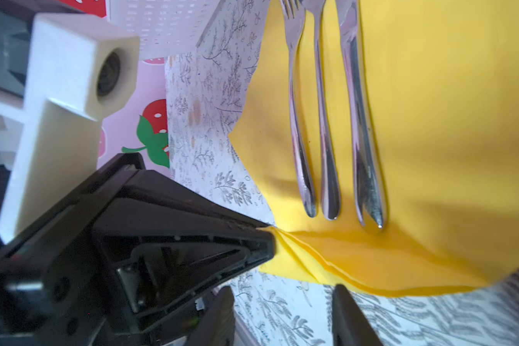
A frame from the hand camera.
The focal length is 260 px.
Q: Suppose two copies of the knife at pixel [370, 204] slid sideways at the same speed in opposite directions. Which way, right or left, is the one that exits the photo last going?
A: Left
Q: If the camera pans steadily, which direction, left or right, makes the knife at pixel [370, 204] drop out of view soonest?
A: Left
